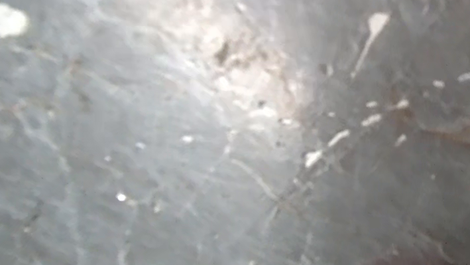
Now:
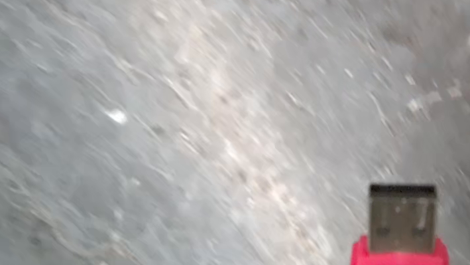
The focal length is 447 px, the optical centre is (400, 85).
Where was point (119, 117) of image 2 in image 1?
out of view
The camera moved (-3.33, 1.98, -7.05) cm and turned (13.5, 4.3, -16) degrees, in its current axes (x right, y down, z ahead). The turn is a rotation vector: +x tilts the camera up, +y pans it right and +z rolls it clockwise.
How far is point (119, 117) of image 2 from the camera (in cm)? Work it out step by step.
Match in image 1: out of view, so can't triangulate
Depth by eye: about 15.4 cm
